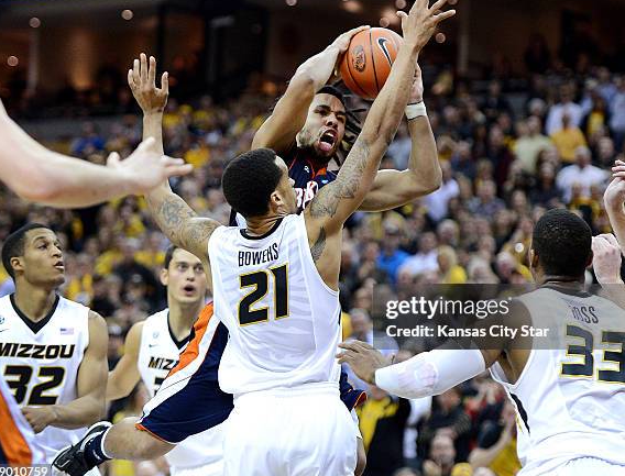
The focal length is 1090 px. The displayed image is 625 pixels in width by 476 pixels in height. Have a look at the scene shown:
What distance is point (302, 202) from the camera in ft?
18.7

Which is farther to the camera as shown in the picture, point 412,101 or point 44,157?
point 412,101

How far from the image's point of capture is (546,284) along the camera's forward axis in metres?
4.54

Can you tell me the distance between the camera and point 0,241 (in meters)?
17.0

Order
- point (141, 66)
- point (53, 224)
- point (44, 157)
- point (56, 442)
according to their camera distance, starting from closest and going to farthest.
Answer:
point (44, 157) → point (141, 66) → point (56, 442) → point (53, 224)

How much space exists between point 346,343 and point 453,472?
14.3ft

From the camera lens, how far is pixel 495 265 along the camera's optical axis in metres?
11.7

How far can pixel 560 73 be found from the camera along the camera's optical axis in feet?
60.5

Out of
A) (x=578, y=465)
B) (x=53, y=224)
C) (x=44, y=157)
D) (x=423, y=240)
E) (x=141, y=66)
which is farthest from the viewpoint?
(x=53, y=224)

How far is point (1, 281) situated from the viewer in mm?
15020

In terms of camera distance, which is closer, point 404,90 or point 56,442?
point 404,90

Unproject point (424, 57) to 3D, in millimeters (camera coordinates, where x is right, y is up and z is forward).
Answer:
(2338, 3778, 22694)

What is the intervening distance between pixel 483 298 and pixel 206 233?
243 inches

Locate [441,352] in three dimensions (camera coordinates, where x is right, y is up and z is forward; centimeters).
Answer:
(53, -47, 442)

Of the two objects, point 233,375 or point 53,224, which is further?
point 53,224

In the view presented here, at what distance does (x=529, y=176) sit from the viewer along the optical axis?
14.0 m

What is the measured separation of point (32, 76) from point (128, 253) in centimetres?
1354

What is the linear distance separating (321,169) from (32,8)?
21.4 metres

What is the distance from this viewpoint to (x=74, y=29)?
2701 centimetres

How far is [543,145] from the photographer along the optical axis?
47.5ft

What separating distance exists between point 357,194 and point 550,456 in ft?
4.60

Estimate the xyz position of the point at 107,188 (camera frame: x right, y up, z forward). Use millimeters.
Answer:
(-612, 148, 3235)

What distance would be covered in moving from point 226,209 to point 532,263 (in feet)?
34.3
